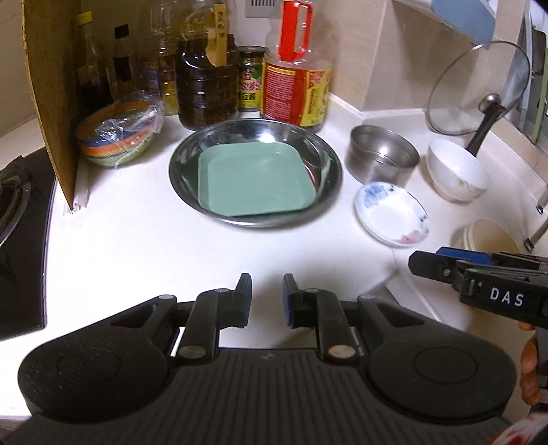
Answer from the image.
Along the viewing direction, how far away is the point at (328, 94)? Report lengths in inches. Looks like 17 inches.
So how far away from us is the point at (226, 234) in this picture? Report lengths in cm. Close to 28 centimetres.
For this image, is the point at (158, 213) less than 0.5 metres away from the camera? yes
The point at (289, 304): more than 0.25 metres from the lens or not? no
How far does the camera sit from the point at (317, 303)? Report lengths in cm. The point at (317, 303) sits about 9 centimetres away.
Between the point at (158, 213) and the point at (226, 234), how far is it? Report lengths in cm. That's roughly 9 centimetres.
